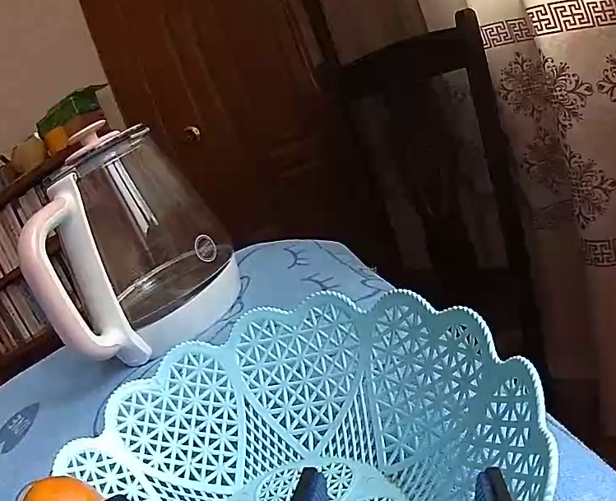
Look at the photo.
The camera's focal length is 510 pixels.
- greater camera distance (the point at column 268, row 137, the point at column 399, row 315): the point at column 268, row 137
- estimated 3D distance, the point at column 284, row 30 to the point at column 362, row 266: 1.54 m
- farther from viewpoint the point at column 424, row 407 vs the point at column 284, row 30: the point at column 284, row 30
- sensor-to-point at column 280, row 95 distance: 1.80 m
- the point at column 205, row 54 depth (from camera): 1.74 m
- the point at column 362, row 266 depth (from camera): 0.46 m
